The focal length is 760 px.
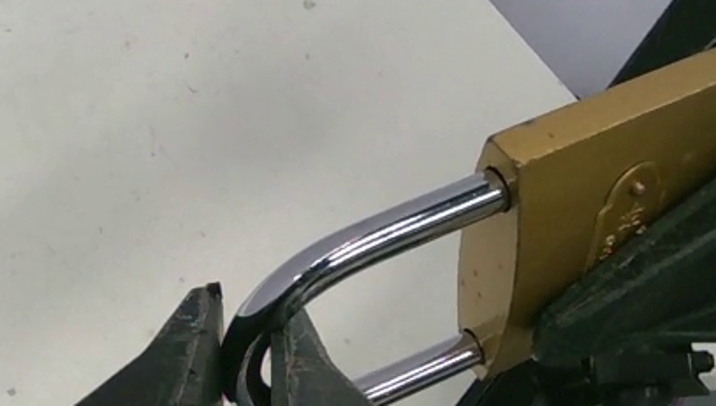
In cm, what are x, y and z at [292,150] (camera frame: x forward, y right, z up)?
(60.0, -5.2, 4.1)

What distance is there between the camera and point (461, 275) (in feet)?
0.520

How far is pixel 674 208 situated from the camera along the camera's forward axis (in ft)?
0.473

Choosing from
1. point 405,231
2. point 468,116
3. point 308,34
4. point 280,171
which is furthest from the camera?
point 468,116

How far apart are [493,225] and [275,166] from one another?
45.9cm

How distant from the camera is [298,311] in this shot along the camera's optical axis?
0.128 m

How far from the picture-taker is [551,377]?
23.46 inches

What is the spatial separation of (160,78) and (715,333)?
1.562 ft

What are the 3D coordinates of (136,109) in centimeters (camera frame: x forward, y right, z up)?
(54.8, -16.3, 6.8)

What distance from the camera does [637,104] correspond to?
131 millimetres

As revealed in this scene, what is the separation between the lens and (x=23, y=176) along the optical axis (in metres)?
0.491

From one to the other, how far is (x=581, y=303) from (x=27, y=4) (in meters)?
0.512

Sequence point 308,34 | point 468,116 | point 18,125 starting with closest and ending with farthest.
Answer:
point 18,125 → point 308,34 → point 468,116

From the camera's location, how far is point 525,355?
16.1 centimetres

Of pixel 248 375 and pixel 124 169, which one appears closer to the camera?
pixel 248 375

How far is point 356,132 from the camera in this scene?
2.085 ft

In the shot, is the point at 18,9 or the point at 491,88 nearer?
the point at 18,9

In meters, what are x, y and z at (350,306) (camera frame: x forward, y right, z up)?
(0.574, -0.006, -0.078)

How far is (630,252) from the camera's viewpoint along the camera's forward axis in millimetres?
143

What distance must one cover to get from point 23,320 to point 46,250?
0.161ft

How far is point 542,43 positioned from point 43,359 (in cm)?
59.8

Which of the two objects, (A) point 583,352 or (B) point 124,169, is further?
(B) point 124,169

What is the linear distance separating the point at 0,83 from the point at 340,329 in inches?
11.75
